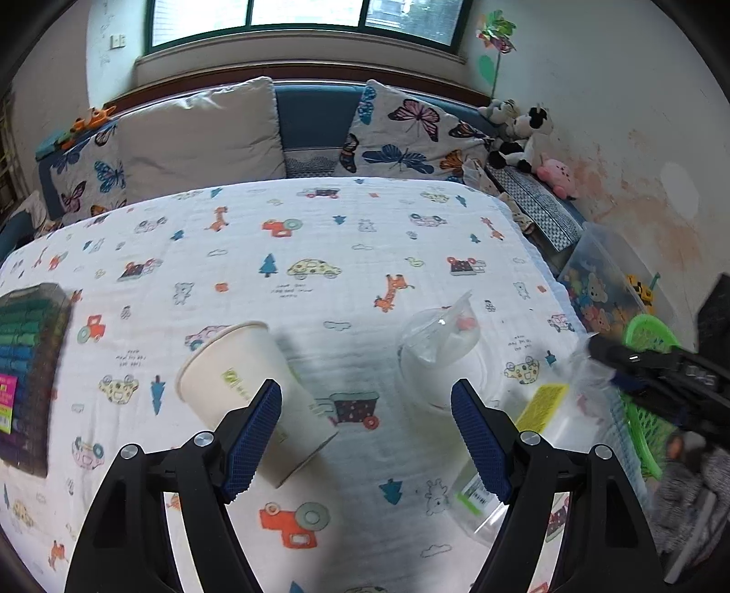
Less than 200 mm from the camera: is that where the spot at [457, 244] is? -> No
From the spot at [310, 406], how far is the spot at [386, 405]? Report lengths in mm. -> 74 mm
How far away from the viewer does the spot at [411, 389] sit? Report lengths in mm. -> 211 mm
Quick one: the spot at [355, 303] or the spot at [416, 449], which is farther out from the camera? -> The spot at [355, 303]
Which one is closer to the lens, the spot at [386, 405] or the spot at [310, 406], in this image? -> The spot at [310, 406]
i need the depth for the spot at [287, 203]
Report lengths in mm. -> 333 mm
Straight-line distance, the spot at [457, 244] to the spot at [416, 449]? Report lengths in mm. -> 252 mm
